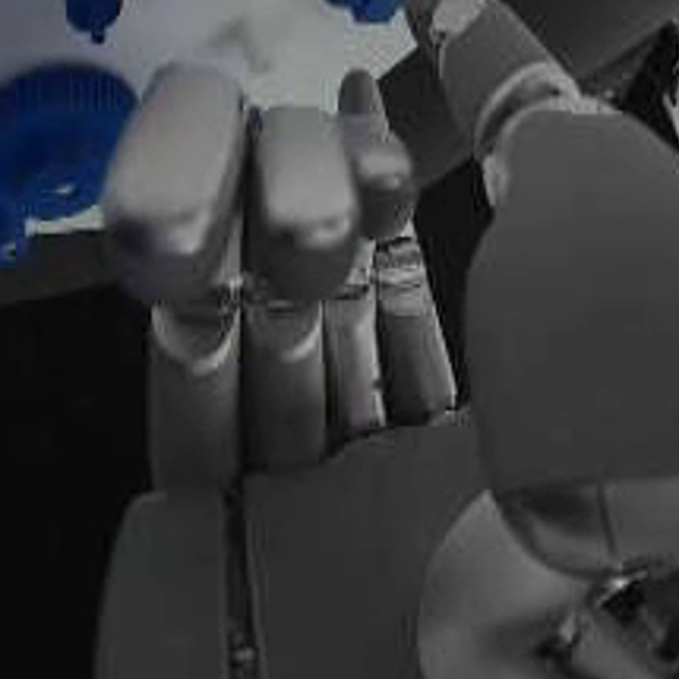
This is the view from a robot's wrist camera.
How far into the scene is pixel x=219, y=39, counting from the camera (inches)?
5.2 in
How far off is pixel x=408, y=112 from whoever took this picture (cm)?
29.3 cm
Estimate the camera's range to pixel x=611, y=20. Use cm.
28.5 cm
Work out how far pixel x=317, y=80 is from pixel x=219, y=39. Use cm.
6.6 cm
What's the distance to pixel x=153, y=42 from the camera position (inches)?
4.7 in
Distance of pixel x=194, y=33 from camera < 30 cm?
yes
